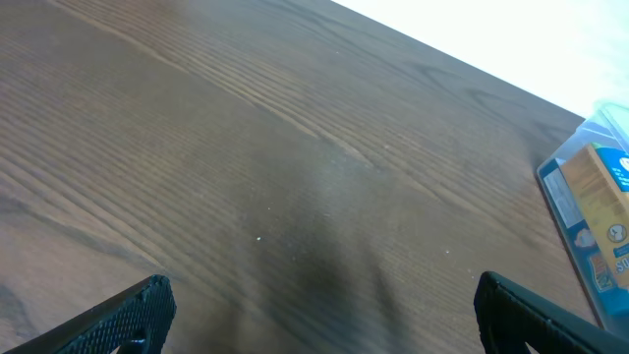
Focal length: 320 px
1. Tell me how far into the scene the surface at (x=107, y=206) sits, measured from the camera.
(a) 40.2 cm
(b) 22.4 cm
b
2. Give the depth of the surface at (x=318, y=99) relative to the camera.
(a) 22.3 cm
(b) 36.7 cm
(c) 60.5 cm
b
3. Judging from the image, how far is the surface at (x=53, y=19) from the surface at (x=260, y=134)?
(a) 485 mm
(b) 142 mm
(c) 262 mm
c
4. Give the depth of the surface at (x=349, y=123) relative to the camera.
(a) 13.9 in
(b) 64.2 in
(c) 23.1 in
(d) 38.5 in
a
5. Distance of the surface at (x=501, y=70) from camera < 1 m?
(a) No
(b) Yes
b
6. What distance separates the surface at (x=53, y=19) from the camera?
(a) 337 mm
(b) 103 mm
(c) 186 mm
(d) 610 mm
a
